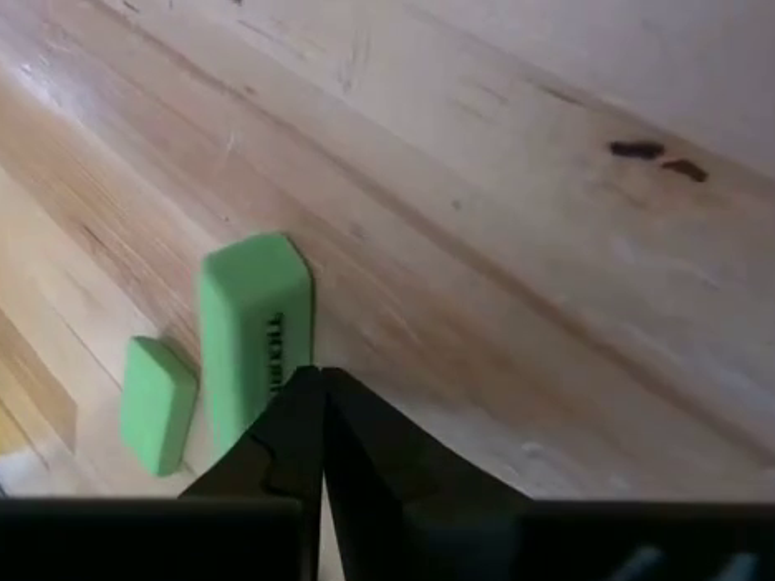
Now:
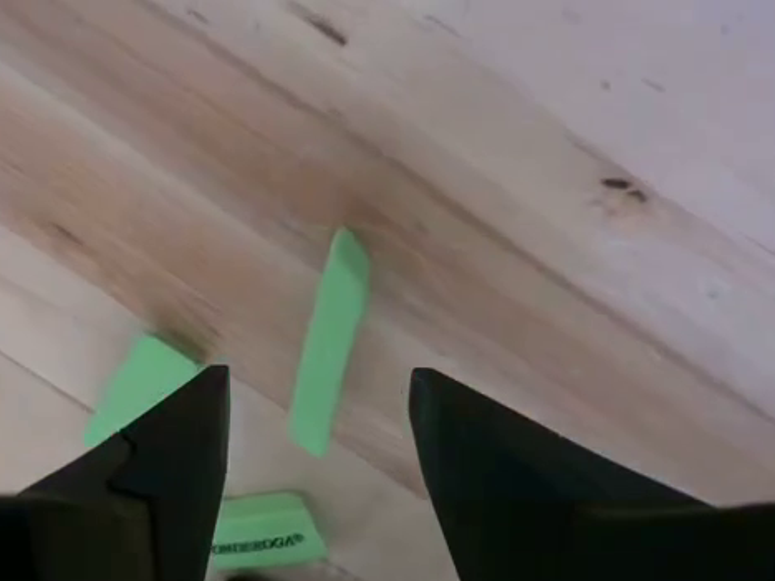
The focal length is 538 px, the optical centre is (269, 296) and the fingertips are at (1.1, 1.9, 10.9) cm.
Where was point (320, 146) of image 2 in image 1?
[244, 134]
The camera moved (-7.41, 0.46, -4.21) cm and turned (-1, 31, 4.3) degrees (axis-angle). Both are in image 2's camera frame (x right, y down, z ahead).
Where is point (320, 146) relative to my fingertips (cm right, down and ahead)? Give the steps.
Same point in image 1: (244, 134)
Lens distortion: small
Without the rotation = (244, 134) rotated by (1, -31, -4.3) degrees = (-107, 104)
Shift in x = -107 − 320 = -427 px
Pixels from centre = -107 − 269 = -376 px
Depth = (focal length × move right − pixels from centre × move ahead) / shift = (538 × (-7.41) − (-376) × (-4.21)) / (-427) = (-3986.58 − 1582.96) / (-427) = -5569.54 / (-427) = 13.0 cm
Right of the camera = (x − centre x) × depth / focal length = (320 − 269) × 13.0 / 538 = 1.2 cm
Down from the camera = (y − centre y) × depth / focal length = (146 − 296) × 13.0 / 538 = -3.6 cm
Offset = (right, down, depth) − fingertips = (1.2, -3.6, 13.0) − (1.1, 1.9, 10.9) = (0.1, -5.5, 2.1) cm
Between the fingers? no
